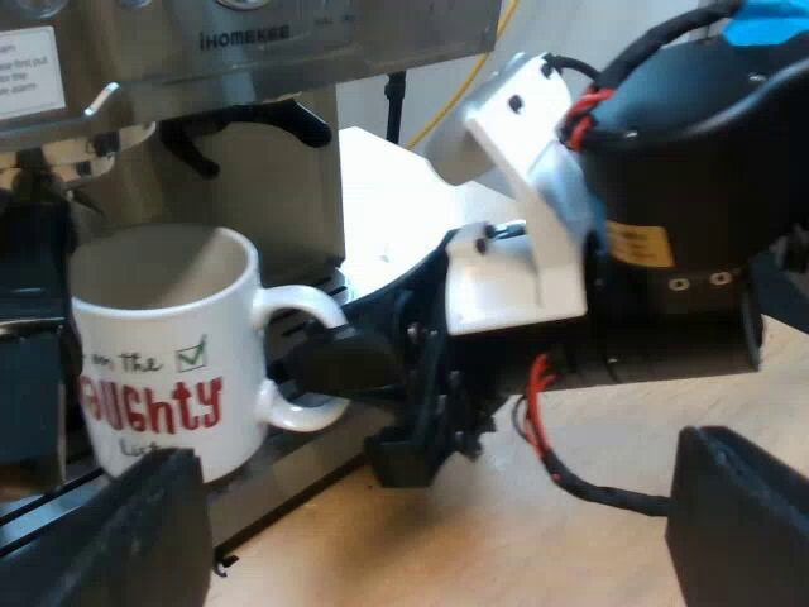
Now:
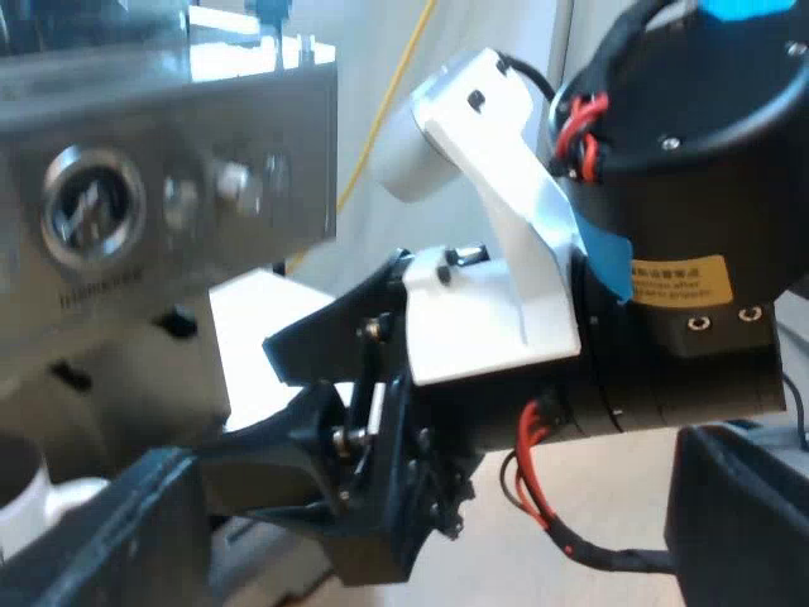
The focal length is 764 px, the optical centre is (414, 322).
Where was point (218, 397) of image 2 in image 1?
[335, 240]
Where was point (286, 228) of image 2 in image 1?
[444, 22]
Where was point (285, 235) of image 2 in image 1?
[441, 31]
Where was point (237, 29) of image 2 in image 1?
out of view
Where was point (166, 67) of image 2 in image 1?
out of view
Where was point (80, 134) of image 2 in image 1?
out of view
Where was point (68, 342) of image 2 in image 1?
[204, 95]
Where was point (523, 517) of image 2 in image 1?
[644, 410]
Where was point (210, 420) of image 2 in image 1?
[323, 262]
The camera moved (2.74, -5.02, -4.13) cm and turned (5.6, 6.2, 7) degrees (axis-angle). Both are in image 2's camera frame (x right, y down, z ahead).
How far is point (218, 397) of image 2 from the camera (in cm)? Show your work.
Match in image 1: (335, 240)
Lens distortion: small
Without the rotation = (335, 240) rotated by (-5.6, -6.2, -7) degrees = (246, 330)
Shift in y = 330 - 397 = -67 px
Pixels from centre = 330 - 322 = 8 px
Depth = (focal length * move down - pixels from centre * move ahead) / shift = (764 * (-5.02) - 8 * (-4.13)) / (-67) = (-3835.28 - (-33.04)) / (-67) = -3802.24 / (-67) = 56.7 cm
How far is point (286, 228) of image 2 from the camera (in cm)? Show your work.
Match in image 1: (444, 22)
Lens distortion: small
Without the rotation = (444, 22) rotated by (-5.6, -6.2, -7) degrees = (330, 108)
Shift in y = 108 - 228 = -120 px
Pixels from centre = 108 - 322 = -214 px
Depth = (focal length * move down - pixels from centre * move ahead) / shift = (764 * (-5.02) - (-214) * (-4.13)) / (-120) = (-3835.28 - 883.82) / (-120) = -4719.1 / (-120) = 39.3 cm
